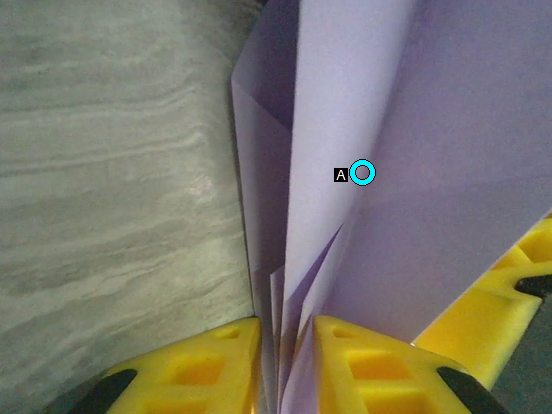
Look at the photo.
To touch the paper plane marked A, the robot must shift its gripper 1.7 centimetres to the right, 4.6 centimetres up and 0.4 centimetres forward.
